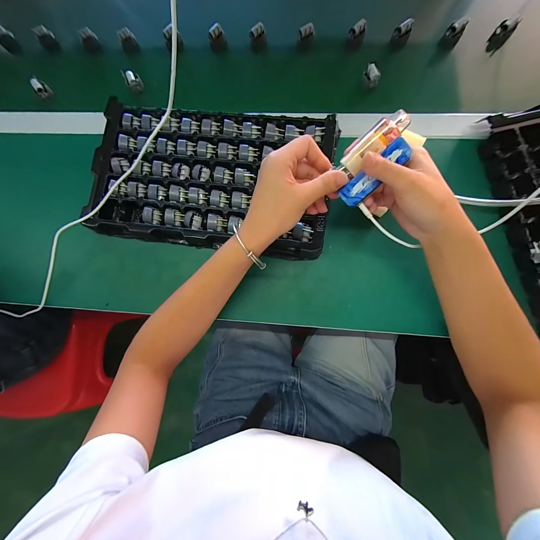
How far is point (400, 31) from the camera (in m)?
0.394
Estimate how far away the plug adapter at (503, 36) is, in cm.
39.2
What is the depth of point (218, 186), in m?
0.355
